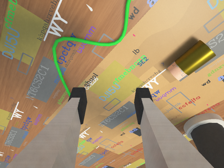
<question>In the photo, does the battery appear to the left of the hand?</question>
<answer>no</answer>
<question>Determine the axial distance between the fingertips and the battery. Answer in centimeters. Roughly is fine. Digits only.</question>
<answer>10</answer>
